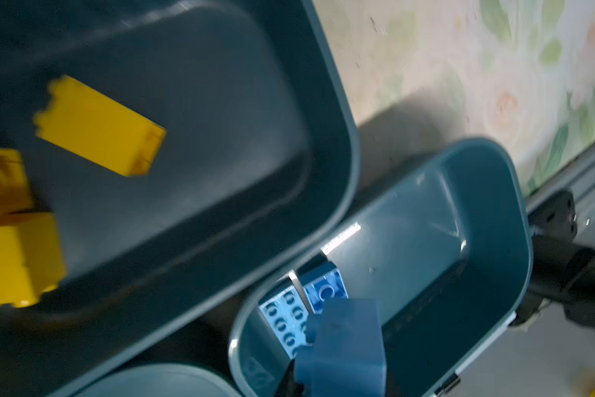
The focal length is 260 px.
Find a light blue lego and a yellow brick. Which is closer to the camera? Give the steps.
Light blue lego: at (341, 366), depth ≈ 6.4 cm
Yellow brick: at (84, 122), depth ≈ 13.1 cm
Depths: 6.4 < 13.1
Answer: light blue lego
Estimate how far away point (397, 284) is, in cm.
26.5
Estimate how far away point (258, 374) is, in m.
0.173
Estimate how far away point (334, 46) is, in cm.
20.3
